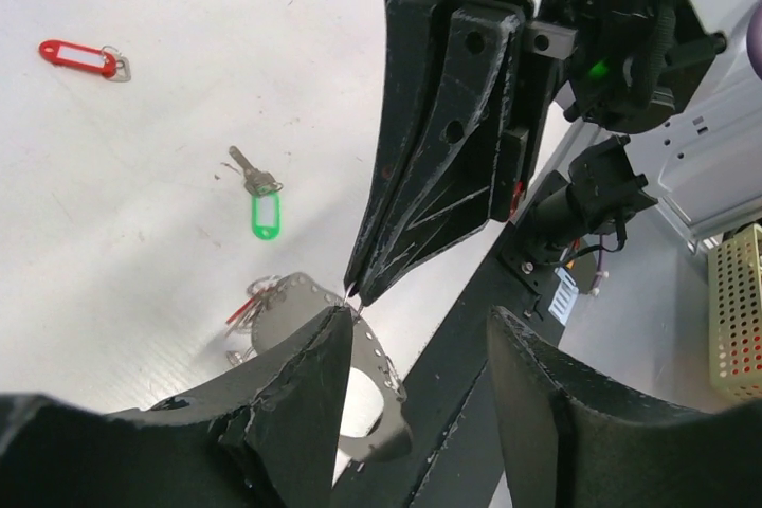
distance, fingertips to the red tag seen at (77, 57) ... 0.373 m
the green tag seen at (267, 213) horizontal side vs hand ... left
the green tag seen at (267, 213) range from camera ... 0.389 m
